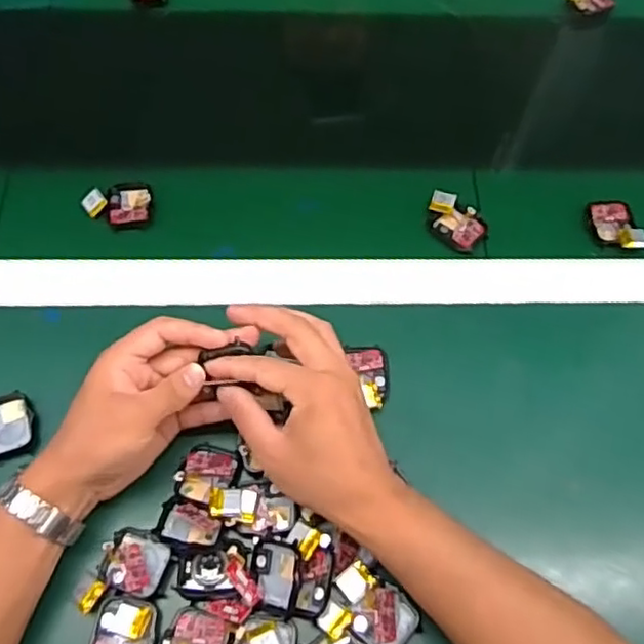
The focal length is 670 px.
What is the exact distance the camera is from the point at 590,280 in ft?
1.79

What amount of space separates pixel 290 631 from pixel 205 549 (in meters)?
0.07

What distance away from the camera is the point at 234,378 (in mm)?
415

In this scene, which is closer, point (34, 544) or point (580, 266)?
point (34, 544)

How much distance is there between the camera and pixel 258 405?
41.5cm

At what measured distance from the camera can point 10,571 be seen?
38.5 centimetres

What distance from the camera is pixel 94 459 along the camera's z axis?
394 mm

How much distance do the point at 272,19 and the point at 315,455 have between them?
3.273 feet

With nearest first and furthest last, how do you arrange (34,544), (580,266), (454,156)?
(34,544) → (580,266) → (454,156)

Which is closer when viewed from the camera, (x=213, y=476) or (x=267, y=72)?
(x=213, y=476)

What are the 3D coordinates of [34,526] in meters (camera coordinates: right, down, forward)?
(-0.170, 0.121, 0.394)

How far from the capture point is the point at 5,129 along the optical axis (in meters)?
1.41

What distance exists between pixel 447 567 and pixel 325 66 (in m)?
1.04

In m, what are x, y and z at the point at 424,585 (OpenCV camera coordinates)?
(0.058, 0.150, 0.379)

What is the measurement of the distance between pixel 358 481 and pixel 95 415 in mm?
162

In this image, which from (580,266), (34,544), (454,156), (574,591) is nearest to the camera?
(34,544)

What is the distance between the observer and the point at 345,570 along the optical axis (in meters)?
0.43

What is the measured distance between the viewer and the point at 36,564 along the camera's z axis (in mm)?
395

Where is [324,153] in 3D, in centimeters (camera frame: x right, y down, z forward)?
(0.5, -33.2, 132.4)

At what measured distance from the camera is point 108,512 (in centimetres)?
44.3

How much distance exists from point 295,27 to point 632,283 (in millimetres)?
861

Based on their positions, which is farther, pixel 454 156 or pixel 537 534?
pixel 454 156

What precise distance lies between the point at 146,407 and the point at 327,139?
99.4 centimetres
